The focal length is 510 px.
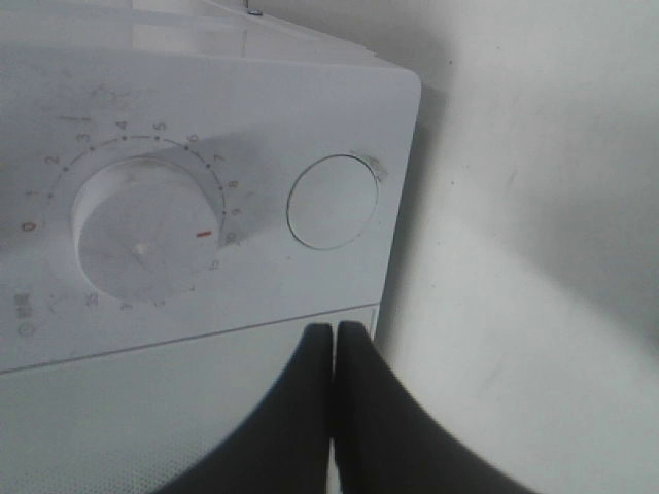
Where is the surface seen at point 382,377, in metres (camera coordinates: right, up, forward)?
(0.009, -0.027, 0.092)

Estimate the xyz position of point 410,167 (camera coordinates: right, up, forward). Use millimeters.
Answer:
(34, 25, 216)

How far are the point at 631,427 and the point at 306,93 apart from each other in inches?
5.21

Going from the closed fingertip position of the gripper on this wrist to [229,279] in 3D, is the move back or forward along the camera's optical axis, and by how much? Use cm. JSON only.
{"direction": "forward", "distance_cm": 5.6}

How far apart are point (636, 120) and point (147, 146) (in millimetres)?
131

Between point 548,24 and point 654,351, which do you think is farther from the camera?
point 548,24

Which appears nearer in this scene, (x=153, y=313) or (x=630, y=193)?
(x=630, y=193)

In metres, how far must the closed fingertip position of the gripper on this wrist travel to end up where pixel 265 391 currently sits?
0.098

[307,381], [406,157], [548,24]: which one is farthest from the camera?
[406,157]

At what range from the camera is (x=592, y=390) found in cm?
14.8

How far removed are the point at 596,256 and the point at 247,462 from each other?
0.117 metres

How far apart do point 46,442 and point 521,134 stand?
0.184 m

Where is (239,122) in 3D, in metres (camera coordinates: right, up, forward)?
(-0.027, 0.032, 0.156)

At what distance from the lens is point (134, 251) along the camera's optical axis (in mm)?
140

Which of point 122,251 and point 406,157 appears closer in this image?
point 122,251

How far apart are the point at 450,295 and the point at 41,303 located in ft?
0.456

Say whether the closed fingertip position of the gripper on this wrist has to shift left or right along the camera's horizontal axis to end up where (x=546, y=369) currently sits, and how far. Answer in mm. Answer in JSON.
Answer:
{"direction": "right", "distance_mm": 67}

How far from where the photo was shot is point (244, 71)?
15.2 cm

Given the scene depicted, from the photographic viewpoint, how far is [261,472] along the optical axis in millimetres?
63

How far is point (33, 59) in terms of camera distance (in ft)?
0.420

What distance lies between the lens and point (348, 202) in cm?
18.6

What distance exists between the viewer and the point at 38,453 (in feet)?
0.563

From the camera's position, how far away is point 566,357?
154 millimetres

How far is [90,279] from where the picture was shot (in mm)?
137

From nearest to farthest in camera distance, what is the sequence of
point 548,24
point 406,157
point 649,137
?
1. point 649,137
2. point 548,24
3. point 406,157

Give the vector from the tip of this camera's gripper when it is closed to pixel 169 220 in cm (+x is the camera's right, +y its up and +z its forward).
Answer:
(-4.4, 3.3, 2.1)

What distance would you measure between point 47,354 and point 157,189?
2.60 inches
